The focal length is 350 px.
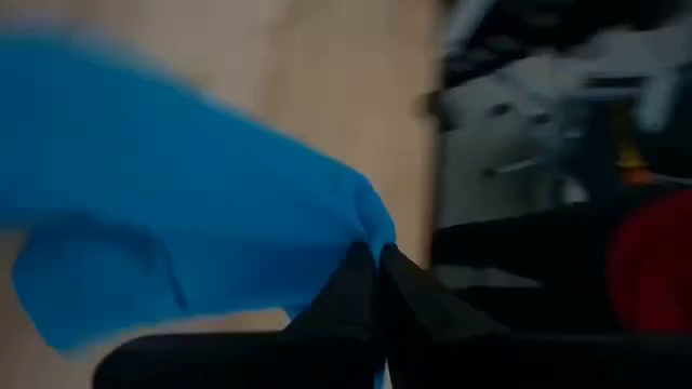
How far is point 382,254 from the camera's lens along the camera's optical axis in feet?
0.310

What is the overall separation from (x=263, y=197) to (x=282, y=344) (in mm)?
149

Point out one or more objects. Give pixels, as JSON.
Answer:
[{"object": "blue garment", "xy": [370, 225]}]

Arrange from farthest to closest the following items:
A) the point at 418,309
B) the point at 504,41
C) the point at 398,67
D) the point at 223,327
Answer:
the point at 504,41, the point at 398,67, the point at 223,327, the point at 418,309

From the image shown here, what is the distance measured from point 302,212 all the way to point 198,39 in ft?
0.646

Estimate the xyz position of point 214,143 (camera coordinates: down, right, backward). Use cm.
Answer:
(-2.9, -7.1, -18.5)

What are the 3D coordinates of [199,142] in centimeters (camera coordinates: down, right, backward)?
(-3.0, -7.9, -18.5)

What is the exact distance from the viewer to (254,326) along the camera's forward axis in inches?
11.11

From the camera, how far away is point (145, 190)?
17.7 centimetres

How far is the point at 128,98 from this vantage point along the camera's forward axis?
19.4cm

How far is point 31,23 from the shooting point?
226 millimetres

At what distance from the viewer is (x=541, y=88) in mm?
2123

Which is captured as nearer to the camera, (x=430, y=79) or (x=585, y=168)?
(x=430, y=79)

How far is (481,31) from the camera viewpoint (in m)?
0.523

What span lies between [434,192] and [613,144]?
1.454 meters

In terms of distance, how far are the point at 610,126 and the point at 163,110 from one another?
1.720m

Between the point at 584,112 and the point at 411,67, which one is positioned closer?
the point at 411,67

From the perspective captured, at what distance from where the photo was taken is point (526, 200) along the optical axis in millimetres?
1925
